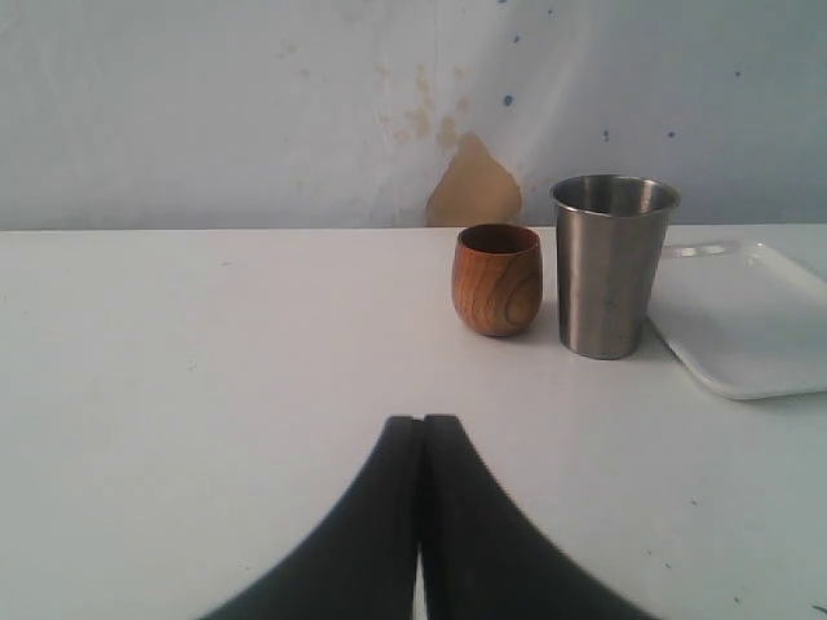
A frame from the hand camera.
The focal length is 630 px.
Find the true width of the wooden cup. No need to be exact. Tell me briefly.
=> Side to side, the width of the wooden cup is about 0.07m.
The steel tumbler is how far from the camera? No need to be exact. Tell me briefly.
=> In this image, the depth of the steel tumbler is roughly 0.43m.
